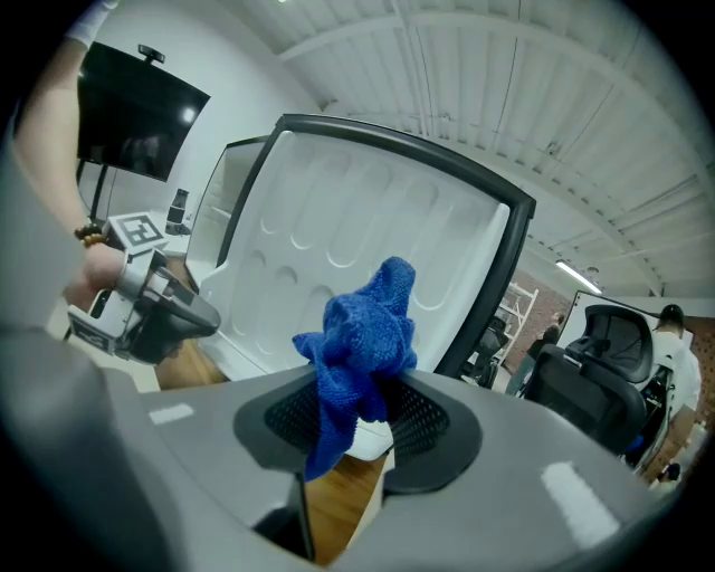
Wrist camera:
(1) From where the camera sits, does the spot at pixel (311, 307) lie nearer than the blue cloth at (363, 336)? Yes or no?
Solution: No.
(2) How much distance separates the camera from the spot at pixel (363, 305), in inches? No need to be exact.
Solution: The camera is 3 inches from the spot at pixel (363, 305).
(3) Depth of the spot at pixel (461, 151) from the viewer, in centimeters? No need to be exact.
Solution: The depth is 155 centimeters.
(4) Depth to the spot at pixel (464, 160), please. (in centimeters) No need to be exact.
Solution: 17 centimeters or so.
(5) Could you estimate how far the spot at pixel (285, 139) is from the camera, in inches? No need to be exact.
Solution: 8 inches.
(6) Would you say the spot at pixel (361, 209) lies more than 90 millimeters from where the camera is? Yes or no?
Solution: Yes.
